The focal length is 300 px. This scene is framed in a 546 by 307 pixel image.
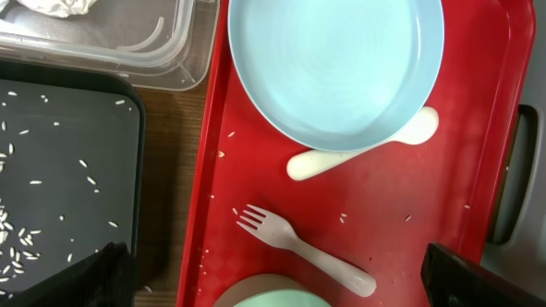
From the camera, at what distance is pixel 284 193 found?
0.837 feet

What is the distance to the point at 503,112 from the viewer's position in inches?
11.66

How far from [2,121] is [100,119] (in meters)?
0.06

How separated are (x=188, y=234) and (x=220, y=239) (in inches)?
1.21

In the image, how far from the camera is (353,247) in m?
0.28

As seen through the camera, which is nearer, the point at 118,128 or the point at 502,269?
the point at 118,128

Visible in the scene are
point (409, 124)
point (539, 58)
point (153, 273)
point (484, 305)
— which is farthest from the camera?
point (539, 58)

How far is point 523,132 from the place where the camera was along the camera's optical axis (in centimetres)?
29.5

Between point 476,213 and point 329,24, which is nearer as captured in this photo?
point 329,24

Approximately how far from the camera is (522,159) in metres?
0.29

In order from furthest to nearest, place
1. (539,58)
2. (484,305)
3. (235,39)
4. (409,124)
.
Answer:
(539,58) → (409,124) → (235,39) → (484,305)

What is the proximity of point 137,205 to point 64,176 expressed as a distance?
53 millimetres

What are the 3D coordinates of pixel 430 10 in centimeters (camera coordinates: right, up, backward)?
(13.4, 12.1, -24.9)

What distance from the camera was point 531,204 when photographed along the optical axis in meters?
0.28

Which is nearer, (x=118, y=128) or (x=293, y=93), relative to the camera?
(x=118, y=128)

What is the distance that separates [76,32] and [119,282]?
0.604 ft

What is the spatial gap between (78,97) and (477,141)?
35.9cm

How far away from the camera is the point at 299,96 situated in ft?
0.81

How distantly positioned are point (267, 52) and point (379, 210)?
0.18 m

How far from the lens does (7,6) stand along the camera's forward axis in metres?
0.18

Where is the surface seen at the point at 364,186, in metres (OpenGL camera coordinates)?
(0.084, -0.030, -0.274)

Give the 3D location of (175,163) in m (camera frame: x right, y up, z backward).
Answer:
(-0.075, -0.007, -0.231)

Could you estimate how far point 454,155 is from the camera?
29.7 cm
